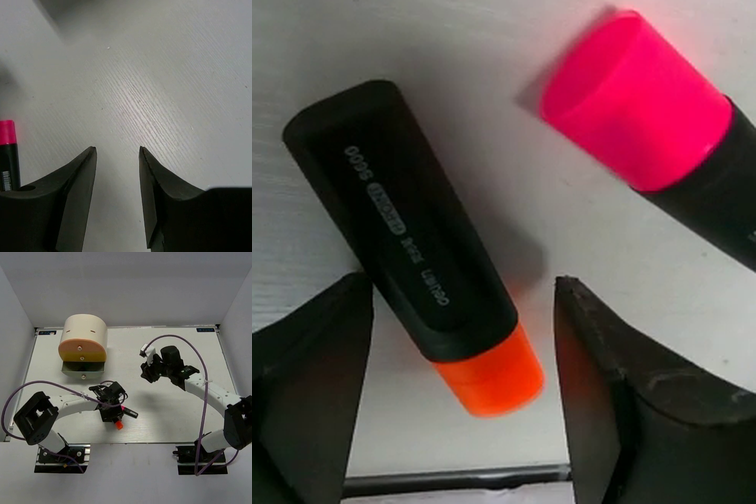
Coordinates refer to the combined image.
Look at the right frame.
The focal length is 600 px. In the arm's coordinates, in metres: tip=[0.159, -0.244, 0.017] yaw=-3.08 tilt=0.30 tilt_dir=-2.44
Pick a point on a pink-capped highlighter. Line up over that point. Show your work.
Pink-capped highlighter: pixel (675, 148)
Where the gripper would land: (460, 288)
Gap right in the picture ≈ 0.043 m
Gap up in the picture ≈ 0.042 m
Picture right, in the arm's axes = (cos(yaw), sin(yaw)) = (cos(-3.08), sin(-3.08)) = (-0.998, -0.062)
Picture up, in the arm's axes = (-sin(yaw), cos(yaw)) = (0.062, -0.998)
Move = gap right · picture right + gap up · picture up = 0.043 · (-0.998, -0.062) + 0.042 · (0.062, -0.998) = (-0.040, -0.045) m
Target = tip + move = (0.159, -0.244) + (-0.040, -0.045) = (0.119, -0.289) m
Distance to move = √((-0.040)² + (-0.045)²) = 0.060 m
Already lined up (within 0.02 m)? 0.060 ≥ 0.02, so no
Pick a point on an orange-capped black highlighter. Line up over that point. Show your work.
Orange-capped black highlighter: pixel (407, 238)
Where the gripper would land: (460, 288)
Gap right in the picture ≈ -0.013 m
Gap up in the picture ≈ 0.024 m
Picture right, in the arm's axes = (cos(yaw), sin(yaw)) = (cos(-3.08), sin(-3.08)) = (-0.998, -0.062)
Picture up, in the arm's axes = (-sin(yaw), cos(yaw)) = (0.062, -0.998)
Move = gap right · picture right + gap up · picture up = -0.013 · (-0.998, -0.062) + 0.024 · (0.062, -0.998) = (0.014, -0.023) m
Target = tip + move = (0.159, -0.244) + (0.014, -0.023) = (0.173, -0.267) m
Distance to move = √(0.014² + (-0.023)²) = 0.027 m
Already lined up (within 0.02 m)? 0.027 ≥ 0.02, so no
